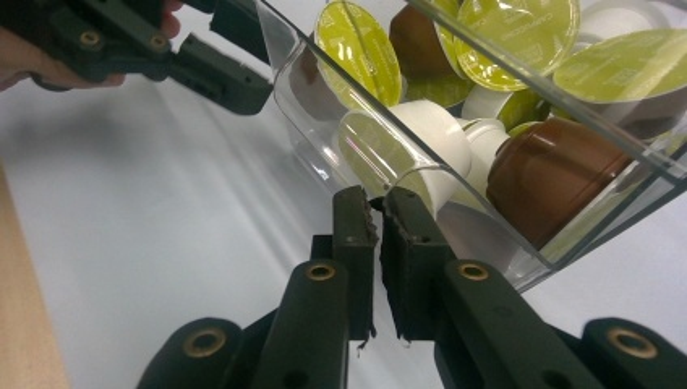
From the look of it, the box at (486,153) is 0.134 meters from the camera.
The range offset of the spot at pixel (597,266) beyond the white capsule at (438,138) is 0.065 meters.
The camera sees the spot at pixel (657,294) at a depth of 0.180 meters.
The estimated distance from the white capsule at (438,138) to the box at (486,153) is 0.025 meters.
The spot at pixel (569,295) is at a depth of 0.180 meters.
The spot at pixel (355,216) has a depth from the camera of 0.087 meters.
From where the picture was taken, the spot at pixel (579,310) is about 0.176 meters away.
